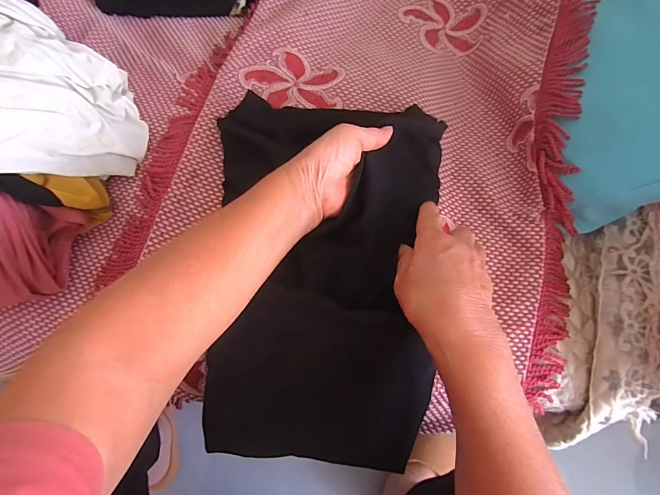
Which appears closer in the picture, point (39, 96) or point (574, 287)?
point (39, 96)

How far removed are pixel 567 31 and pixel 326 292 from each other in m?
0.39

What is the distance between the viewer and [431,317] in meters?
0.27

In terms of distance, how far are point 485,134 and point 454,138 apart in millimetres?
39

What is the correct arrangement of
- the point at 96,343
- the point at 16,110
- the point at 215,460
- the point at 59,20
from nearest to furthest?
the point at 96,343 < the point at 16,110 < the point at 59,20 < the point at 215,460

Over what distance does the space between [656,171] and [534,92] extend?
0.14m

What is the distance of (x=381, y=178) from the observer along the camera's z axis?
14.25 inches

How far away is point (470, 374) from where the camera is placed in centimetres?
25.2

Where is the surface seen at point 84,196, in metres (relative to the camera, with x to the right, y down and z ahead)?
(-0.243, -0.050, 0.364)

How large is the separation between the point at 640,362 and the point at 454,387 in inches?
8.80

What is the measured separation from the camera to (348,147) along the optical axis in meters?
0.33

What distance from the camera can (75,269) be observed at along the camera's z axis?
380 millimetres

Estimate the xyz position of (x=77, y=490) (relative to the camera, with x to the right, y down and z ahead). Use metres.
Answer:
(-0.121, 0.116, 0.176)

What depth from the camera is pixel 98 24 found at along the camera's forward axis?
18.86 inches

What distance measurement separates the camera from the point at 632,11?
377 millimetres

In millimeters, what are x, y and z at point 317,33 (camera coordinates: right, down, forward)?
(-16, -276, 476)

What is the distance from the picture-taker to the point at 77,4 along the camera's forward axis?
48.5 centimetres

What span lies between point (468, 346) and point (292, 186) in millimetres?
189

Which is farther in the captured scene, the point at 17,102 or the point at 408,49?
the point at 408,49

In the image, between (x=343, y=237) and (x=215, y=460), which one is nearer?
(x=343, y=237)

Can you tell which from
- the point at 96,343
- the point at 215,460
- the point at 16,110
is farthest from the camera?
the point at 215,460

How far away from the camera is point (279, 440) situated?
358 millimetres

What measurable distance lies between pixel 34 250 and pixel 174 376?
8.34 inches
